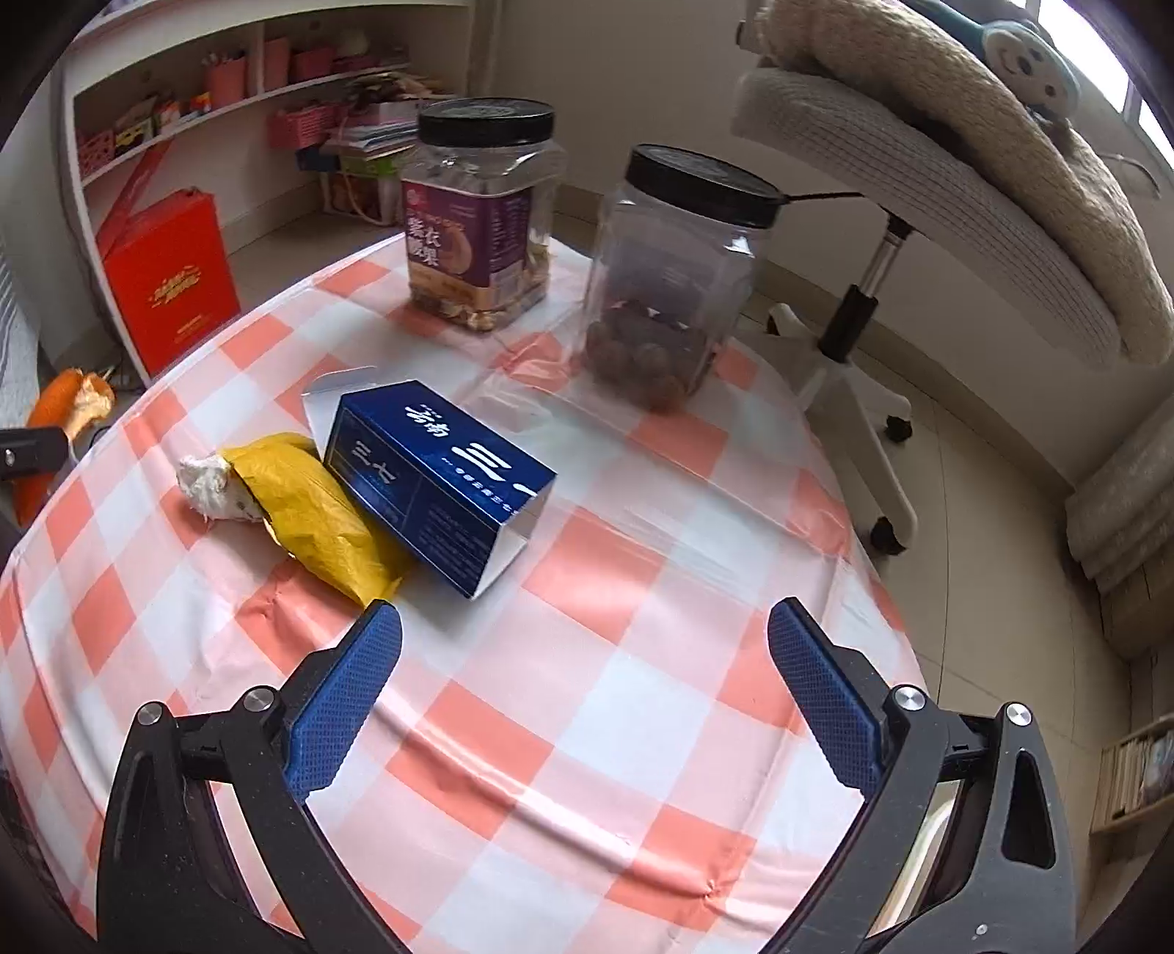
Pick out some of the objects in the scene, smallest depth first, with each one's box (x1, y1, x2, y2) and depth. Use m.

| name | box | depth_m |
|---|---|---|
| blue box | [323, 381, 556, 598] | 0.179 |
| yellow plastic bag | [221, 433, 415, 607] | 0.190 |
| clear plastic jar | [582, 145, 784, 412] | 0.217 |
| clear plastic jar | [401, 98, 566, 332] | 0.228 |

